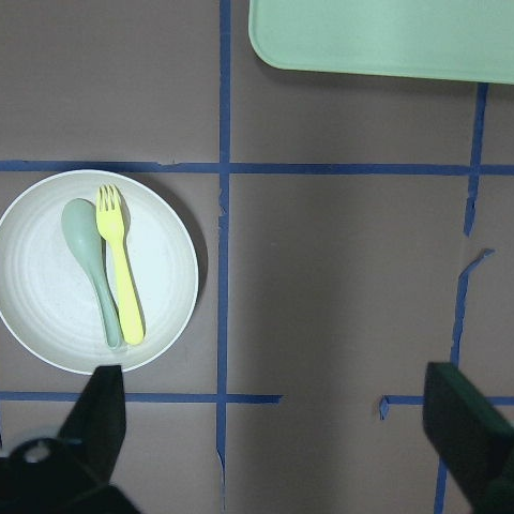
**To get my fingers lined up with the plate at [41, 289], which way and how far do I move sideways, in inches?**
8 inches to the left

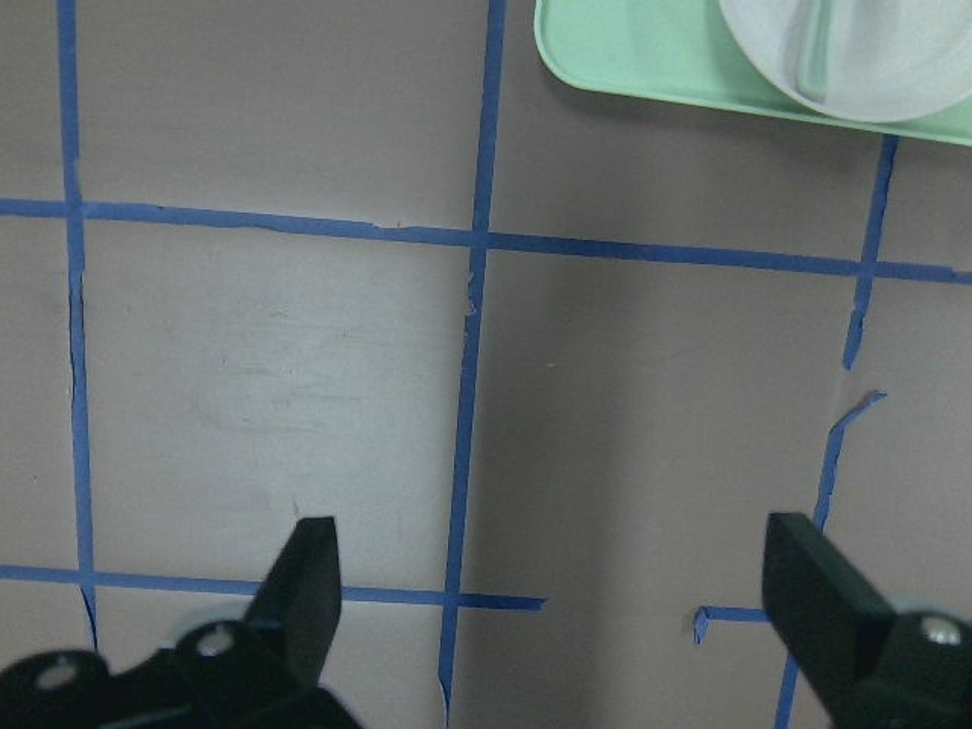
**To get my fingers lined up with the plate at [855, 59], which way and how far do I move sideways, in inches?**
7 inches to the right

